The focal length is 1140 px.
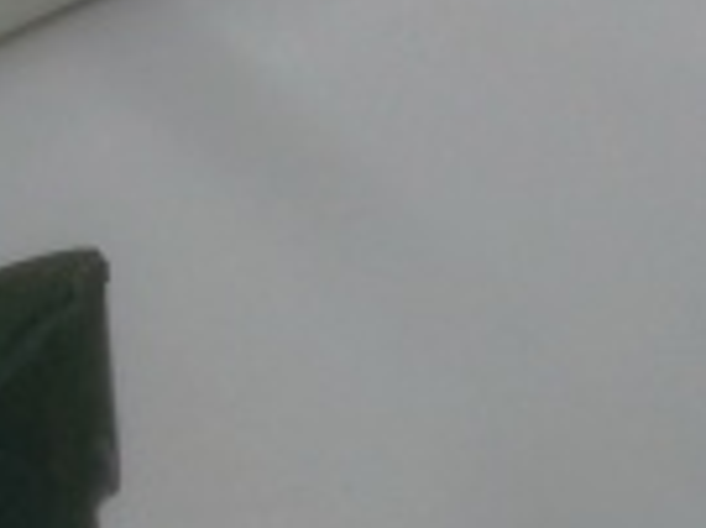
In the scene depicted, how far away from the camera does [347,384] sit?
0.258 metres

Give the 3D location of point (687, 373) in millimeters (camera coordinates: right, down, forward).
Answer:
(73, 24, 242)

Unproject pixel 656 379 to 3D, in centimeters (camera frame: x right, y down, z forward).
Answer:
(6.6, 2.5, 24.3)

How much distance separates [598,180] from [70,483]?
22.2 centimetres

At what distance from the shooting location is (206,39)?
1.209 ft

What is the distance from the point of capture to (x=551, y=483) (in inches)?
9.03

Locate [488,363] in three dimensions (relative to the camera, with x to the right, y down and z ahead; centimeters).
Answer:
(3.1, 2.2, 25.5)

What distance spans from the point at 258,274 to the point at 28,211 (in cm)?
7.7

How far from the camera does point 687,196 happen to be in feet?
0.921

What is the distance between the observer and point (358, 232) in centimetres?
29.2

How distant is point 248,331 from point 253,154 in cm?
6.7

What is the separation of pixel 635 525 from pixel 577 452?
0.067ft

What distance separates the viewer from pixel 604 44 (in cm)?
33.2

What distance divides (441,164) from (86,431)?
0.727ft

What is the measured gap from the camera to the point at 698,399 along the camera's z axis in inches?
9.31

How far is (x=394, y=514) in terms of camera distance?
23.2cm

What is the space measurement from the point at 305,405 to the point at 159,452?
0.034m

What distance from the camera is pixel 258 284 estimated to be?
285 millimetres
